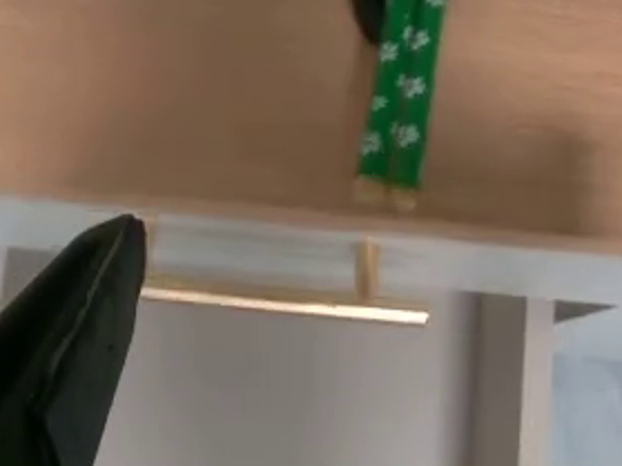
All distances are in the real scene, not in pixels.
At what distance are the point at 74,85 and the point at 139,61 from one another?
0.058 feet

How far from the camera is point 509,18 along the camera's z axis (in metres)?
0.208

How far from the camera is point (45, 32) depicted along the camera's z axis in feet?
0.654

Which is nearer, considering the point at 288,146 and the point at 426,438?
the point at 288,146

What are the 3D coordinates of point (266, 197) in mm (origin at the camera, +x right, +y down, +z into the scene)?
(-11, -9, 196)

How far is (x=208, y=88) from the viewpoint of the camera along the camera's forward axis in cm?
19.9

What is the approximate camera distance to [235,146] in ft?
0.647

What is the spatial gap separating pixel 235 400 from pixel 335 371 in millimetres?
81

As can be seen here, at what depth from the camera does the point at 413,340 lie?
1.903ft

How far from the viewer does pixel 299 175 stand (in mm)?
197

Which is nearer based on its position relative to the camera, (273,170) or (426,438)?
(273,170)

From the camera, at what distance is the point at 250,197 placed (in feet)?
0.643

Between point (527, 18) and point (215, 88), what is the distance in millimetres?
91

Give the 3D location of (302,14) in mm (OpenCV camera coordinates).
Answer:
(-2, -60, 204)

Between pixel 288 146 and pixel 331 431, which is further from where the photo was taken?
pixel 331 431

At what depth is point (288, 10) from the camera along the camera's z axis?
0.670ft

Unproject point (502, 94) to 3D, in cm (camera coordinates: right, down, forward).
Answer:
(5.4, -3.9, 20.3)

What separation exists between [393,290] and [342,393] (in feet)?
0.831

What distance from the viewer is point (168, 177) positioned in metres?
0.195

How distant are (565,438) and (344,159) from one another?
0.821 metres

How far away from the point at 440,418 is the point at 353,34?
430 mm
